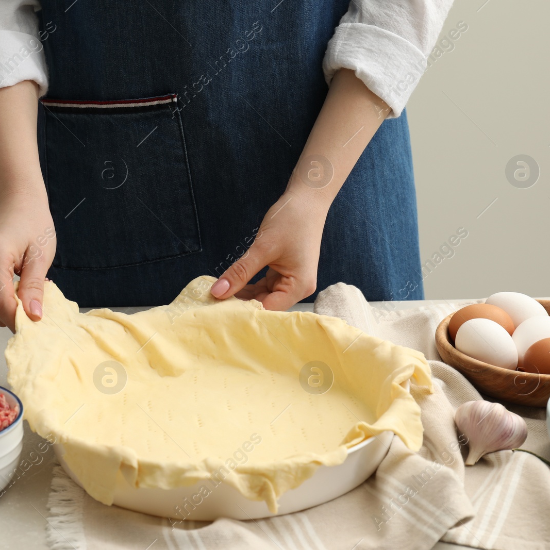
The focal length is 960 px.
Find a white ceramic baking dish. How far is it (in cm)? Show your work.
Position in the image: (244, 506)
Edges: (78, 484), (378, 467)
Size in the image = sqrt((378 - 78)^2 + (484 - 467)^2) = 300 px
Physical size: about 22.9 cm
Depth = focal length * physical size / size in the image = 960 * 22.9 / 300 = 73.3 cm
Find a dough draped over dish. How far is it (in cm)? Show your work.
Position in the image: (206, 391)
Edges: (11, 384), (430, 384)
Size in the image = 430 - 11 = 419 px
Physical size: about 37.8 cm
Depth = focal length * physical size / size in the image = 960 * 37.8 / 419 = 86.6 cm
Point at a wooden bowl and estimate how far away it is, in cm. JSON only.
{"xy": [501, 376], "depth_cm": 86.5}
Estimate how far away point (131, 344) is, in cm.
94.9
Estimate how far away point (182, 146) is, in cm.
110.8
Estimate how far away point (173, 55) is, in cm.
106.8
